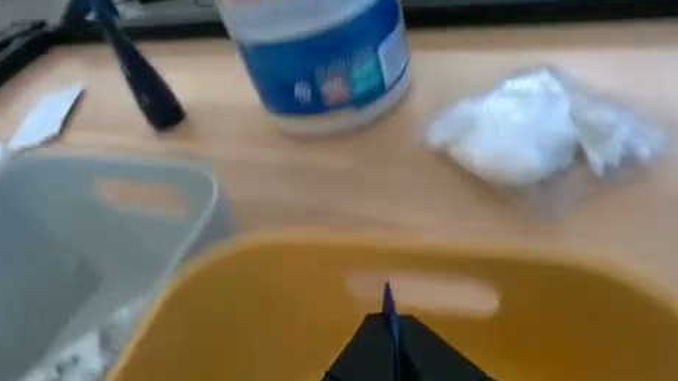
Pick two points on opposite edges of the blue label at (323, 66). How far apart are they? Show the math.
Physical span ≈ 9.7 cm
Endpoints: (257, 89), (405, 40)
Span in pixels = √((405 - 257)² + (89 - 40)²) = 156 px
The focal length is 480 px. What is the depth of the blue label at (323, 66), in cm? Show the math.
Depth = focal length × physical span / span in pixels = 480 × 9.7 / 156 = 29.8 cm
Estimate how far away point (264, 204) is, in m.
0.289
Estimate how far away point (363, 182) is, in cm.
27.7
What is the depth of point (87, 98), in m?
0.459
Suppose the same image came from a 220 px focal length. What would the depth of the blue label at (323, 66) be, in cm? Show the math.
Depth = focal length × physical span / span in pixels = 220 × 9.7 / 156 = 13.7 cm
